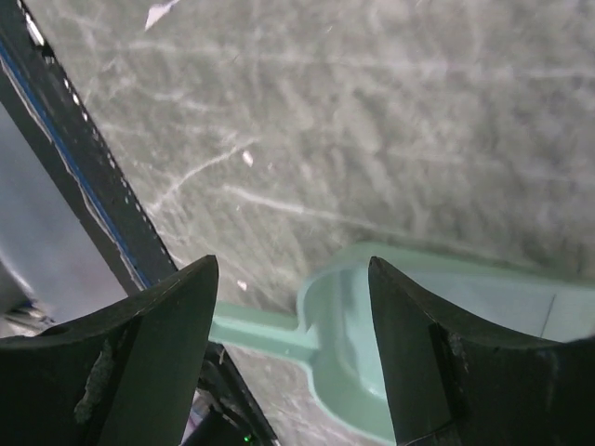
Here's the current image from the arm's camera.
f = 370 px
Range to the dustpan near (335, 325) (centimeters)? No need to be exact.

23

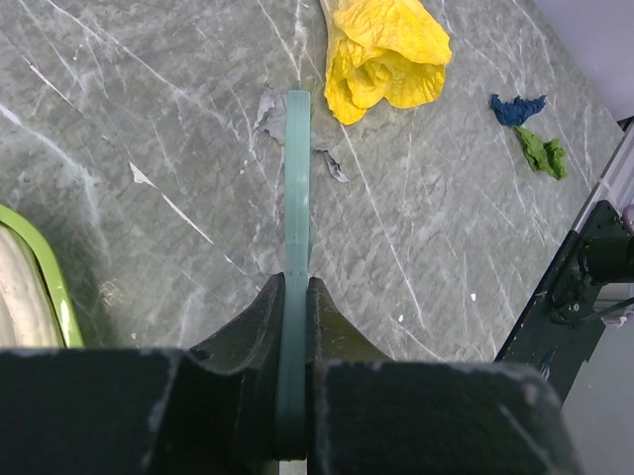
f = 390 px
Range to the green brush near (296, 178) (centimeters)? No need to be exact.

16

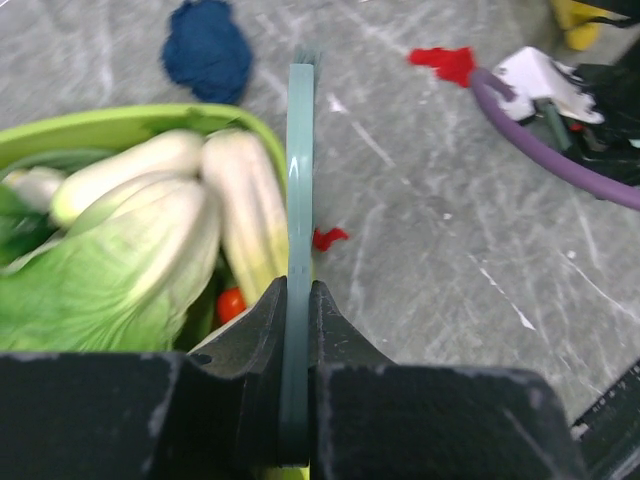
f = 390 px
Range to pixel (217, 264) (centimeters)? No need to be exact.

34

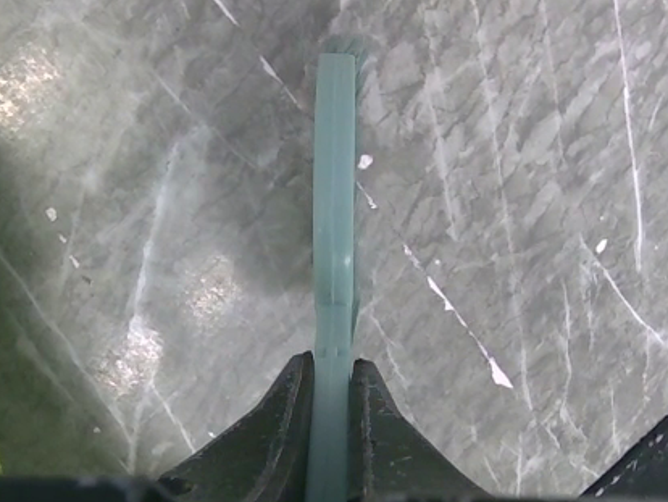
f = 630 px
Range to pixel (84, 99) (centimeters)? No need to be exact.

24

